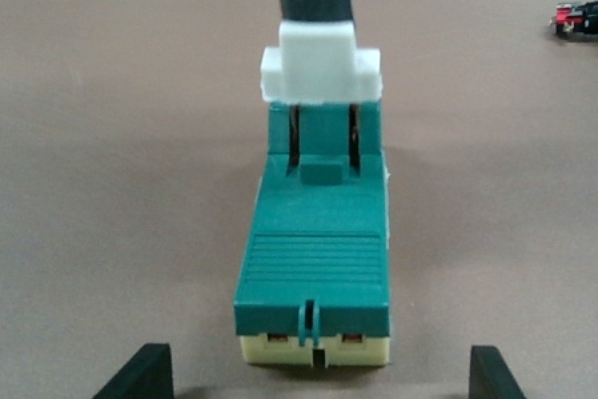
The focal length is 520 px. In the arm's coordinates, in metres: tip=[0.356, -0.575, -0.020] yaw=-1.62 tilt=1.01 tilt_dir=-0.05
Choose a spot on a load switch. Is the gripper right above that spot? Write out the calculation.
Load switch: at (314, 258)
Spot straight below the gripper: (319, 377)
Error right in the picture ≈ 0.000 m
Error up in the picture ≈ 0.015 m
Picture right, in the arm's axes = (cos(yaw), sin(yaw)) = (cos(-1.62), sin(-1.62)) = (-0.049, -0.999)
Picture up, in the arm's axes = (-sin(yaw), cos(yaw)) = (0.999, -0.049)
Move = error right × picture right + error up × picture up = 0.000 × (-0.049, -0.999) + 0.015 × (0.999, -0.049) = (0.015, -0.001) m
Target = tip + move = (0.356, -0.575) + (0.015, -0.001) = (0.371, -0.576) m
Distance to move = √(0.015² + (-0.001)²) = 0.015 m
Lined up (within 0.02 m)? 0.015 < 0.02, so yes
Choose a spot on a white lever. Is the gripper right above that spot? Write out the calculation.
White lever: at (322, 70)
Spot straight below the gripper: (319, 377)
Error right in the picture ≈ 0.002 m
Error up in the picture ≈ 0.062 m
Picture right, in the arm's axes = (cos(yaw), sin(yaw)) = (cos(-1.62), sin(-1.62)) = (-0.049, -0.999)
Picture up, in the arm's axes = (-sin(yaw), cos(yaw)) = (0.999, -0.049)
Move = error right × picture right + error up × picture up = 0.002 × (-0.049, -0.999) + 0.062 × (0.999, -0.049) = (0.062, -0.005) m
Target = tip + move = (0.356, -0.575) + (0.062, -0.005) = (0.418, -0.580) m
Distance to move = √(0.062² + (-0.005)²) = 0.062 m
Lined up (within 0.02 m)? 0.062 ≥ 0.02, so no
